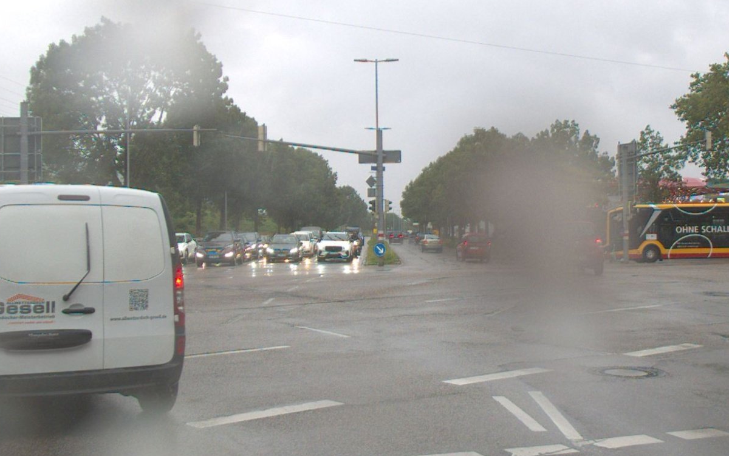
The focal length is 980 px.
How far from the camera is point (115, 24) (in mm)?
56066

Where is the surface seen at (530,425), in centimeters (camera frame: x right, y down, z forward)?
(130, 147, 765)

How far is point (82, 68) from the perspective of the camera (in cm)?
5423

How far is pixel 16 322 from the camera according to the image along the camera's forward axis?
6724mm

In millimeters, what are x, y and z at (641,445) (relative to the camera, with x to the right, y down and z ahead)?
(1970, 1472, 6924)

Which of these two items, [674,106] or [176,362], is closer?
[176,362]

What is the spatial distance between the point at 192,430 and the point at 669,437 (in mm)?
3506

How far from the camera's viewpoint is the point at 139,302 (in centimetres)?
714

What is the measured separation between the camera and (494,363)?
10862 mm

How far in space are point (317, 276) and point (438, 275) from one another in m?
3.30

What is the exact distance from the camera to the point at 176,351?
731 cm

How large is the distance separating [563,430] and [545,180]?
64181 millimetres

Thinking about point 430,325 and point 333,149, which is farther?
point 333,149

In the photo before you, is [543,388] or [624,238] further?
[624,238]

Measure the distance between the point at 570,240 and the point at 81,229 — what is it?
21132mm

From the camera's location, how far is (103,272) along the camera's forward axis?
6.98 metres

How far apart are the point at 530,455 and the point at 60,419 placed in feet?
10.6

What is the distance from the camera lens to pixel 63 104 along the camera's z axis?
54710mm

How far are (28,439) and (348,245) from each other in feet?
161

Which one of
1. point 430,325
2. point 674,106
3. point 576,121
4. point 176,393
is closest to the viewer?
point 176,393

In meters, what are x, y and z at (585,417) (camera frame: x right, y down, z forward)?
(1.80, 1.47, 7.93)

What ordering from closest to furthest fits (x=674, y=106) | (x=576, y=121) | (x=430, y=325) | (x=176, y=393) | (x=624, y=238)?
(x=176, y=393) → (x=430, y=325) → (x=624, y=238) → (x=674, y=106) → (x=576, y=121)

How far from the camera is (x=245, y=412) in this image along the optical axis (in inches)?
318
